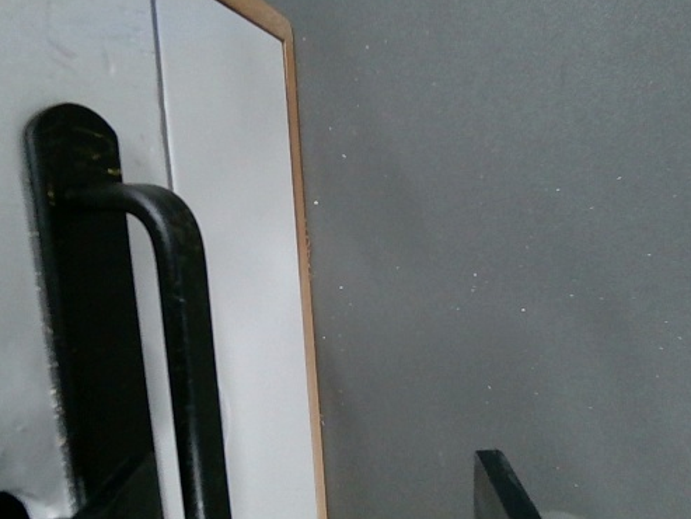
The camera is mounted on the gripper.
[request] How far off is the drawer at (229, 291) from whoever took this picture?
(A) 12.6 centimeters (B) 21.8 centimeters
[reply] (B)
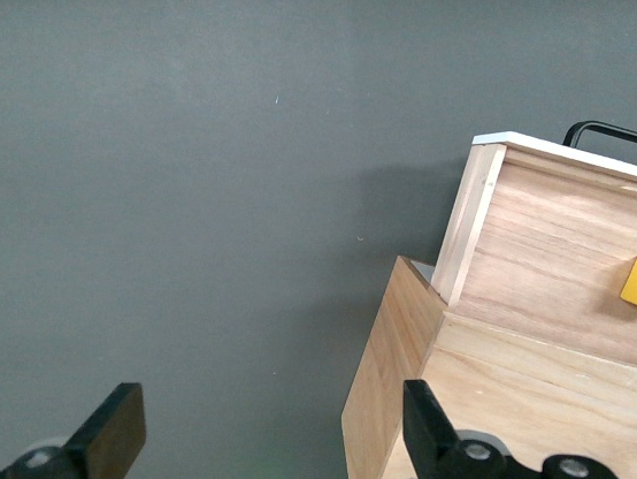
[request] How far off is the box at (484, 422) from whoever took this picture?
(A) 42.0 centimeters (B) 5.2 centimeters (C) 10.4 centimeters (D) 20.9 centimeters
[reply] (A)
